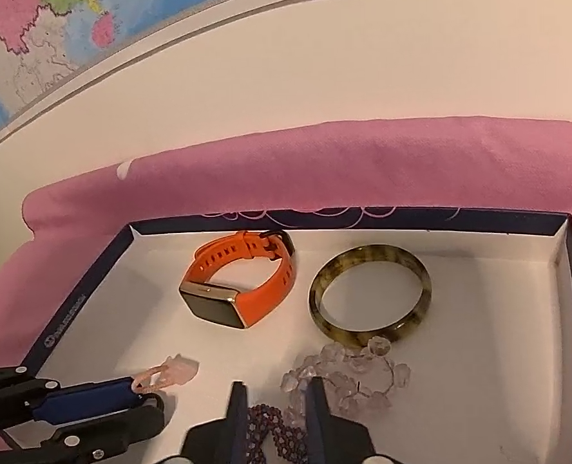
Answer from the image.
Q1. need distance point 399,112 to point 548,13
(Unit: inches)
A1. roughly 5 inches

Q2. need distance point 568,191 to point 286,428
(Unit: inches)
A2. roughly 8 inches

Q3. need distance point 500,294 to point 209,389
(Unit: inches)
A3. roughly 6 inches

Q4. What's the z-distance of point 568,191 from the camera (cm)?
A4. Looks like 20 centimetres.

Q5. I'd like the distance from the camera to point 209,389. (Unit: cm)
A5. Depth: 18 centimetres.

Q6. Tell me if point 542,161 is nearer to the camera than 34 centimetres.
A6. Yep.

